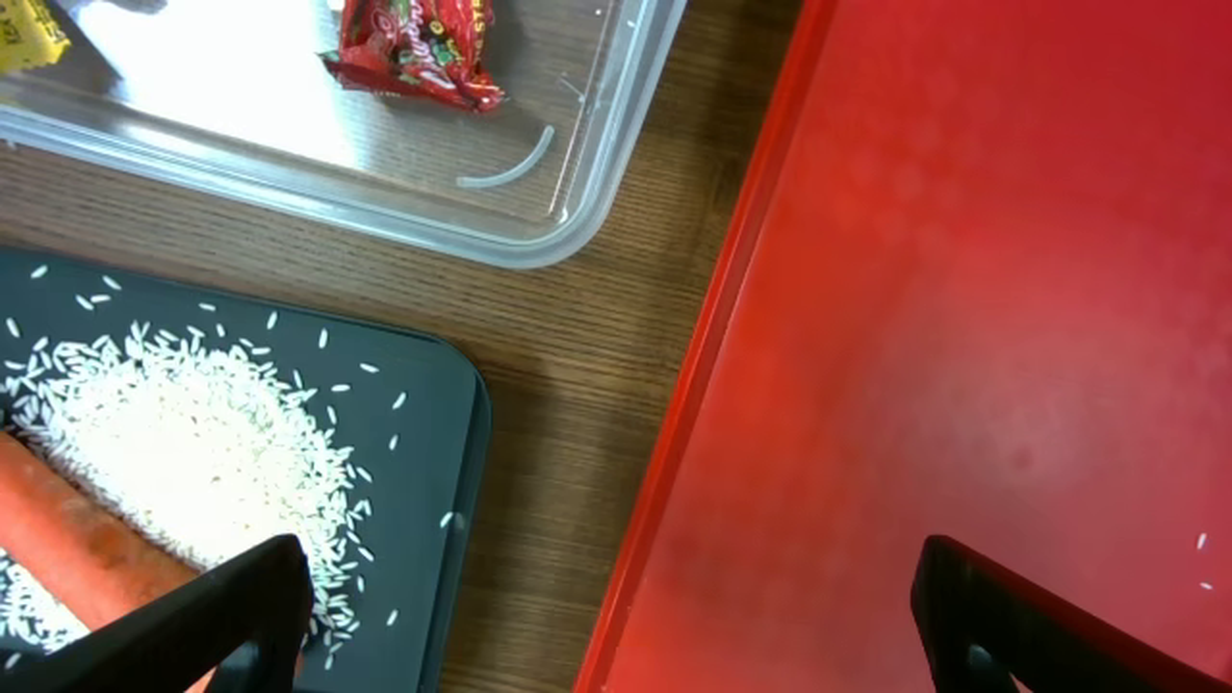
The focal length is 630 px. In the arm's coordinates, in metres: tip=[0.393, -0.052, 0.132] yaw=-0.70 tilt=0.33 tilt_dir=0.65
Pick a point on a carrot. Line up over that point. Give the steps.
Carrot: pixel (79, 530)
Going straight down, the gripper lands at: (584, 387)
Offset right in the image ≈ -0.171 m
Offset up in the image ≈ -0.045 m
Image right, in the arm's axes = (cos(yaw), sin(yaw)) = (cos(-0.70), sin(-0.70)) = (0.765, -0.644)
Image up, in the arm's axes = (-sin(yaw), cos(yaw)) = (0.644, 0.765)
Move = offset right · image right + offset up · image up = -0.171 · (0.765, -0.644) + (-0.045) · (0.644, 0.765) = (-0.160, 0.076) m
New position = tip + move = (0.393, -0.052) + (-0.160, 0.076) = (0.233, 0.024) m
Distance to move = √((-0.160)² + 0.076²) = 0.177 m
Lined up before moving (within 0.02 m)? 0.177 ≥ 0.02, so no
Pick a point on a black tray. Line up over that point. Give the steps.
Black tray: pixel (434, 385)
Going straight down, the gripper lands at: (584, 387)
Offset right in the image ≈ -0.055 m
Offset up in the image ≈ 0.002 m
Image right, in the arm's axes = (cos(yaw), sin(yaw)) = (cos(-0.70), sin(-0.70)) = (0.765, -0.644)
Image up, in the arm's axes = (-sin(yaw), cos(yaw)) = (0.644, 0.765)
Move = offset right · image right + offset up · image up = -0.055 · (0.765, -0.644) + 0.002 · (0.644, 0.765) = (-0.041, 0.037) m
New position = tip + move = (0.393, -0.052) + (-0.041, 0.037) = (0.352, -0.015) m
Distance to move = √((-0.041)² + 0.037²) = 0.055 m
Lined up before moving (within 0.02 m)? 0.055 ≥ 0.02, so no
